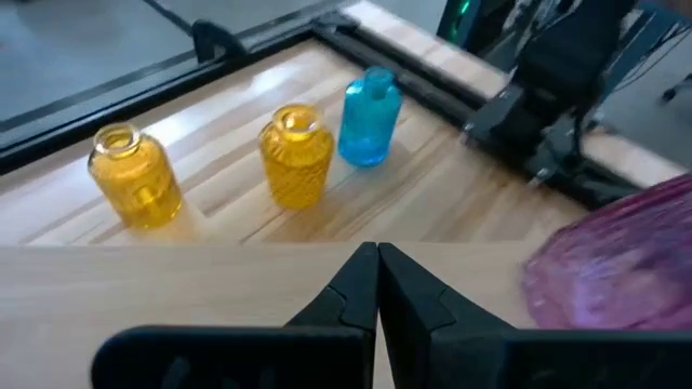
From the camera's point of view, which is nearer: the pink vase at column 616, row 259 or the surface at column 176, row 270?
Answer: The pink vase at column 616, row 259.
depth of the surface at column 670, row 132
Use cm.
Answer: 194.3 cm.
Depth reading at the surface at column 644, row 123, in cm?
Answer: 196.8 cm.
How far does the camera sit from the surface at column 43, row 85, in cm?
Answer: 164.5 cm.
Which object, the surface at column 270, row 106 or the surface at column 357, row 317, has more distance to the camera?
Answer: The surface at column 270, row 106.
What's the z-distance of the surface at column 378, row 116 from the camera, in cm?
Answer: 37.7 cm.
